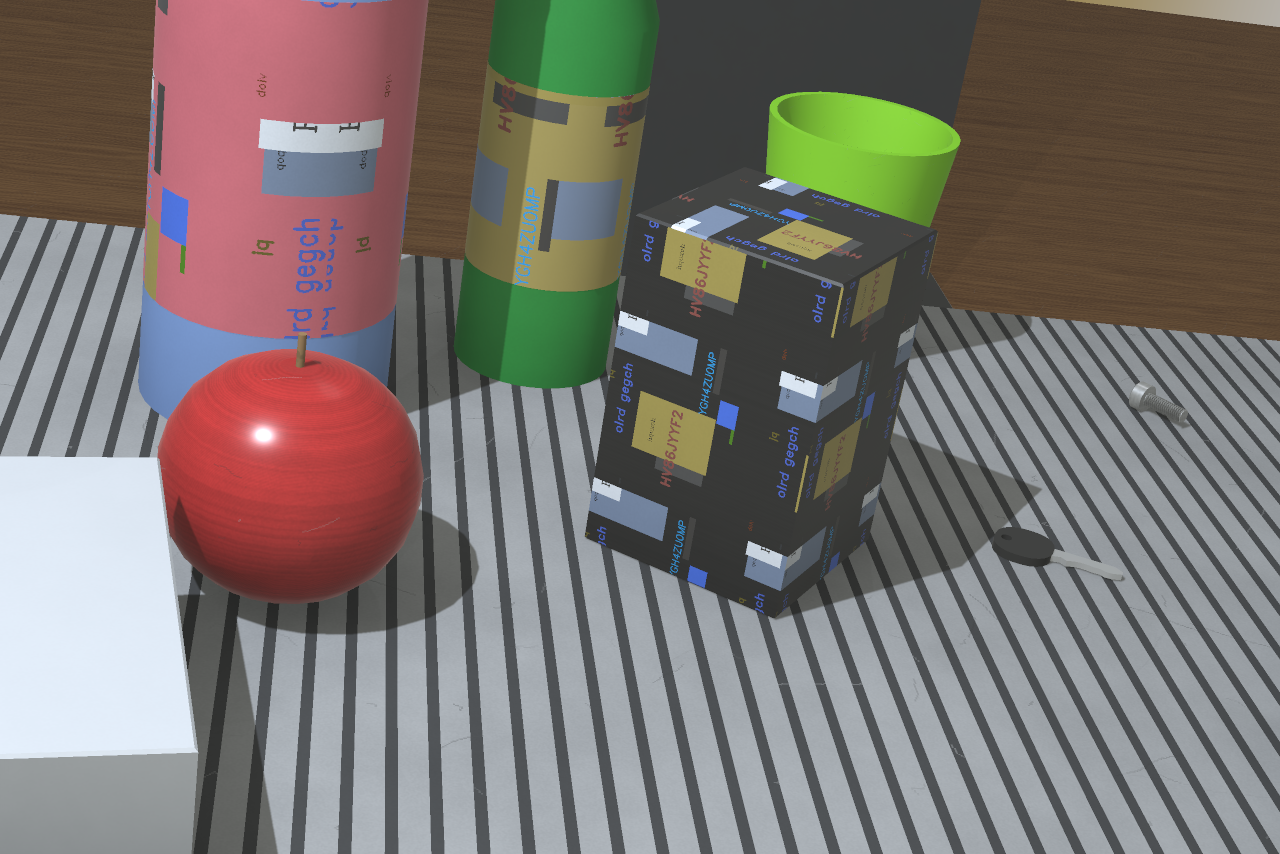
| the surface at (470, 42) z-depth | 400.3 cm |
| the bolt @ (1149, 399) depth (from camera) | 83.4 cm |
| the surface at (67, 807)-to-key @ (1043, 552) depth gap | 25.9 cm |
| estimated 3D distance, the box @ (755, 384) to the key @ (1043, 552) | 14.6 cm |
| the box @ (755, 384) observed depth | 62.0 cm |
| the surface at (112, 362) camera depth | 73.7 cm |
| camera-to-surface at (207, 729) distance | 54.7 cm |
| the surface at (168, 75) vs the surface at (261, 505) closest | the surface at (261, 505) |
